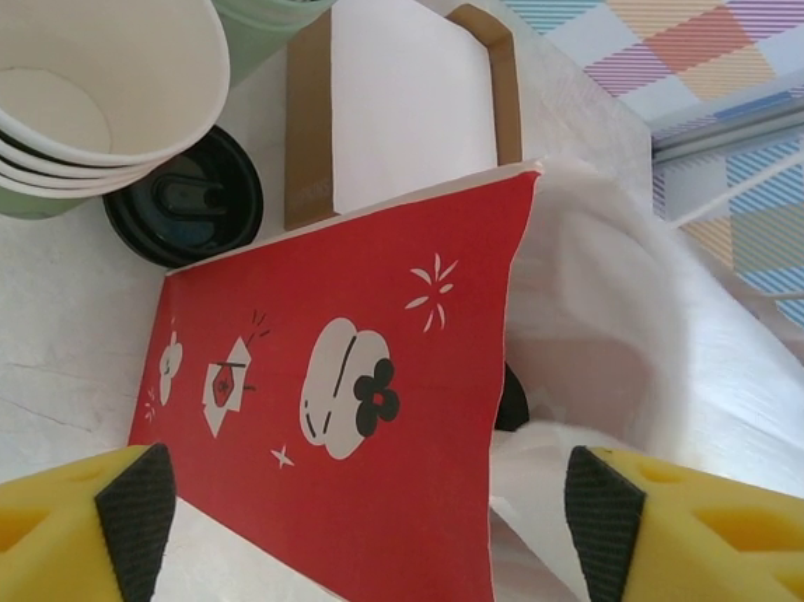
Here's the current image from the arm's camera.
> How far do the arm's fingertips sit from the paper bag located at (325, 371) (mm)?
~82 millimeters
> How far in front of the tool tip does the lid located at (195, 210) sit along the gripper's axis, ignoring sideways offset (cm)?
~23.9 centimeters
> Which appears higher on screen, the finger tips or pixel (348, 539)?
The finger tips
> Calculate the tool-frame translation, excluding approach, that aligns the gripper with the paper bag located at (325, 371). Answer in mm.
13 millimeters left / 34 millimeters down
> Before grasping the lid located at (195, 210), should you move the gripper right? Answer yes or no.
No
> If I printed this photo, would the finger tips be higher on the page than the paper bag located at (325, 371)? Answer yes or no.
No
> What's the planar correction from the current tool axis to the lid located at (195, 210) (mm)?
101 millimeters left / 40 millimeters down
